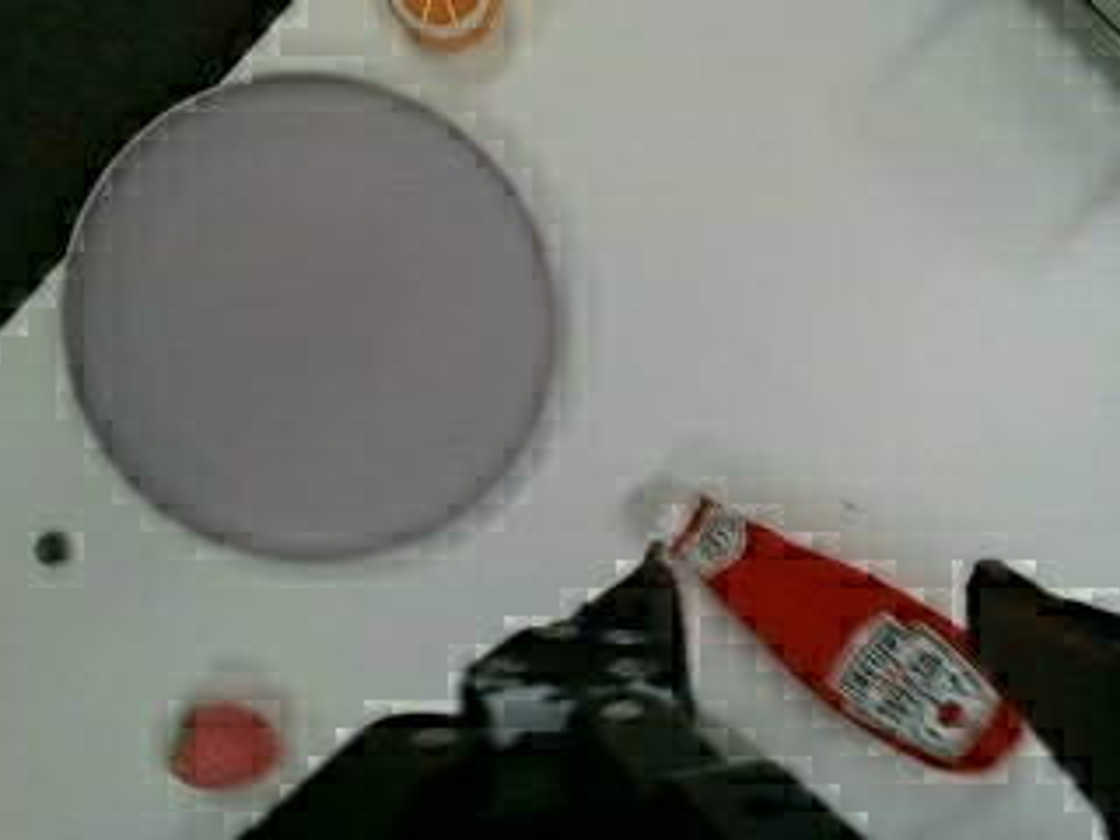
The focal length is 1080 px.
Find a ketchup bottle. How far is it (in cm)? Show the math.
Position in the image: (841, 638)
Edge pixels: (680, 532), (1015, 742)
Span in pixels = sqrt((1015 - 680)^2 + (742 - 532)^2) = 395 px
True span: about 19.4 cm
Depth = focal length * true span / span in pixels = 1080 * 19.4 / 395 = 53.0 cm
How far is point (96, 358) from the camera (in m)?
0.54
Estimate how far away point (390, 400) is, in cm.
55.0
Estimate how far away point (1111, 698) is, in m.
0.14
